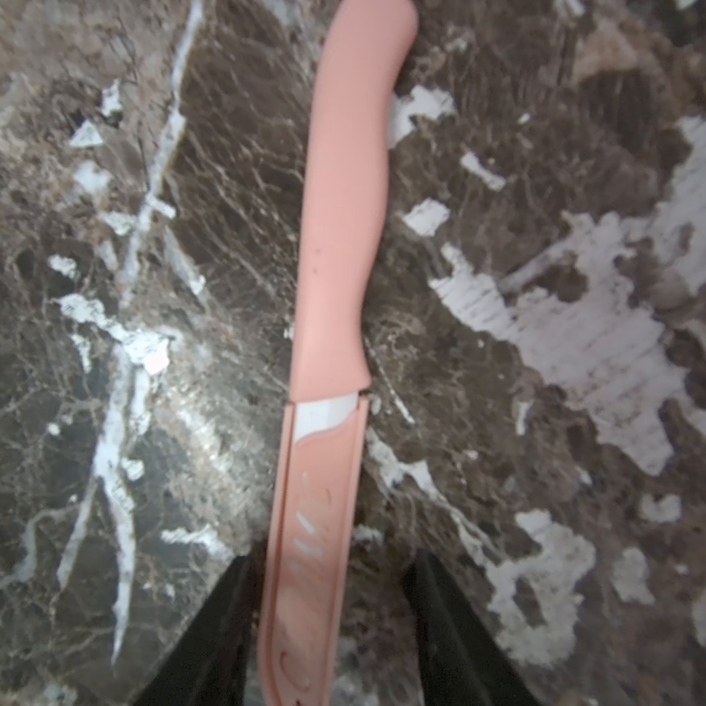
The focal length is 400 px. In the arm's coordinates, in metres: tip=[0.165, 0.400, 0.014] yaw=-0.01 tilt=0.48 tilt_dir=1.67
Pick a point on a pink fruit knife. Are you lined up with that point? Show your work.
Pink fruit knife: at (371, 35)
Spot straight below the gripper: (332, 580)
Error right in the image ~ 0.008 m
Error up in the image ~ 0.115 m
Image right, in the arm's axes = (cos(yaw), sin(yaw)) = (cos(-0.01), sin(-0.01)) = (1.000, -0.010)
Image up, in the arm's axes = (-sin(yaw), cos(yaw)) = (0.010, 1.000)
Move = error right * image right + error up * image up = 0.008 * (1.000, -0.010) + 0.115 * (0.010, 1.000) = (0.009, 0.115) m
New position = tip + move = (0.165, 0.400) + (0.009, 0.115) = (0.174, 0.515) m
Length of the move = sqrt(0.009**2 + 0.115**2) = 0.115 m
Lined up (within 0.02 m)? 0.115 >= 0.02, so no
